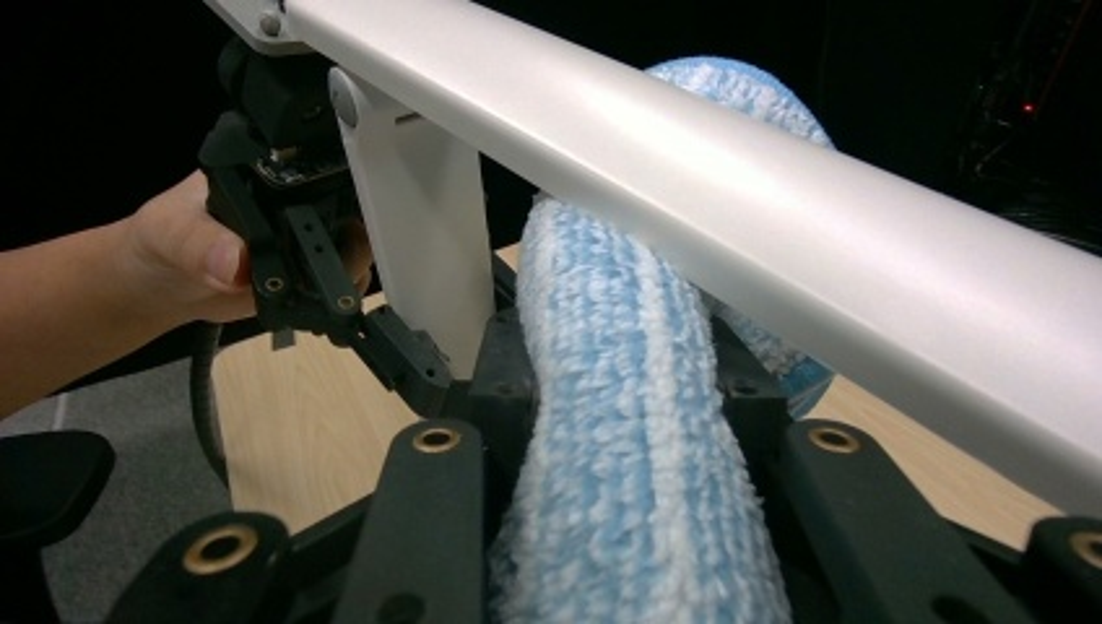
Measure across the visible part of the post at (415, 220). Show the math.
Physical size ≈ 3.4 cm
Opposite edges: (370, 233), (483, 203)
Apparent size = √((483 − 370)² + (233 − 203)²) = 117 px
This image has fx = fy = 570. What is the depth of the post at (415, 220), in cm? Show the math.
Depth = focal length × physical size / apparent size = 570 × 3.4 / 117 = 16.6 cm
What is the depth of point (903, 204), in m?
0.074
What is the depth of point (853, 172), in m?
0.078
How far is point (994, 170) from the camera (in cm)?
183.7
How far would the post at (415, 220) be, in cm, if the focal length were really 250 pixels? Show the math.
Depth = focal length × physical size / apparent size = 250 × 3.4 / 117 = 7.3 cm
